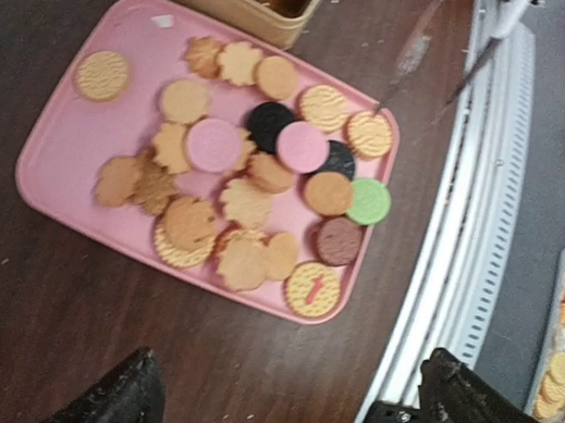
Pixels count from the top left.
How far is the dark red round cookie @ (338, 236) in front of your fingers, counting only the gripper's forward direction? 200 millimetres
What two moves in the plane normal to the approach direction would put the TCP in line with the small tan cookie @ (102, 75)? 163 millimetres left, 55 millimetres up
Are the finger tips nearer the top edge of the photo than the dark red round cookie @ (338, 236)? no
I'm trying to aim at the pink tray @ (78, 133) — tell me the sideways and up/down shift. 181 millimetres left, 11 millimetres up
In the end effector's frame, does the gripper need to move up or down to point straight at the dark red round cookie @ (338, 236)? down
